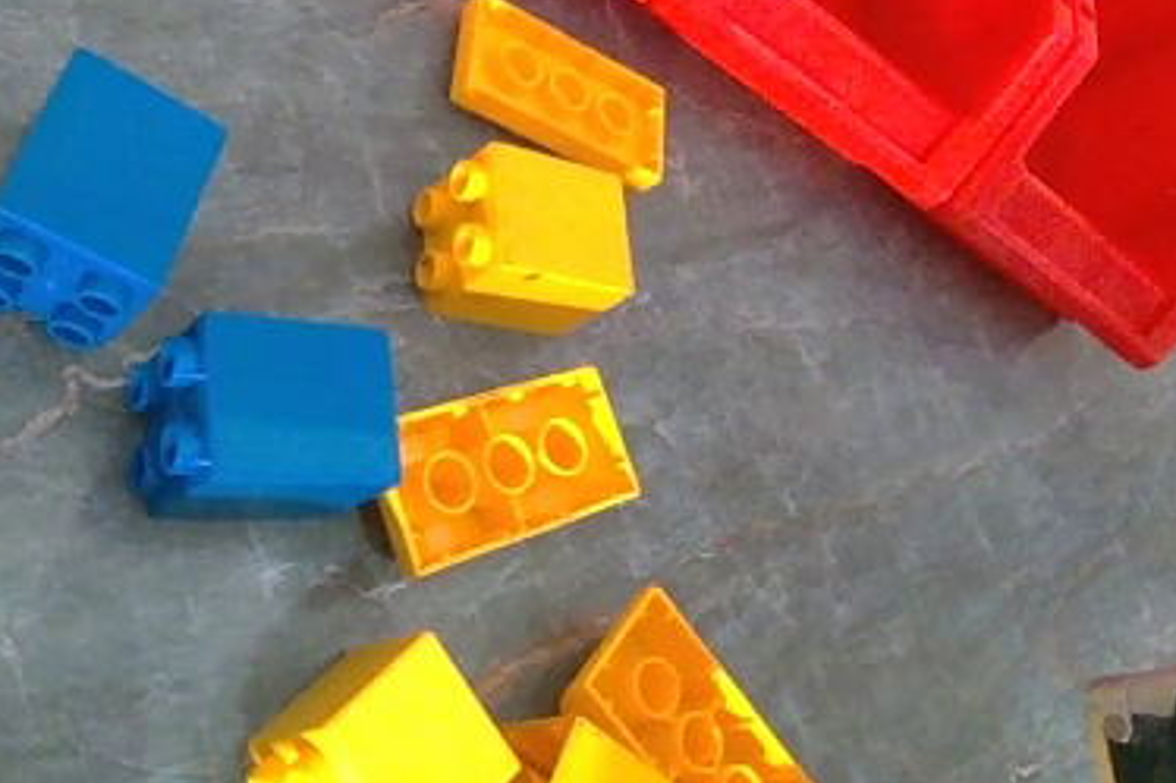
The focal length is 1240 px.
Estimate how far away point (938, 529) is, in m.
0.381
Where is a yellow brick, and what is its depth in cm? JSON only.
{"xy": [526, 73], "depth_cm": 32.8}
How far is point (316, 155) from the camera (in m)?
0.290
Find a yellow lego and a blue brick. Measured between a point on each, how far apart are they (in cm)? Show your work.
Yellow lego: pixel (520, 460), depth ≈ 26.8 cm
Blue brick: pixel (86, 224), depth ≈ 21.5 cm
Difference across the image ≈ 8.9 cm
Depth difference = 26.8 - 21.5 = 5.3 cm
Distance = √(difference across the image² + depth difference²) = √(8.9² + 5.3²) = 10.4 cm
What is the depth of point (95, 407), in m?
0.238
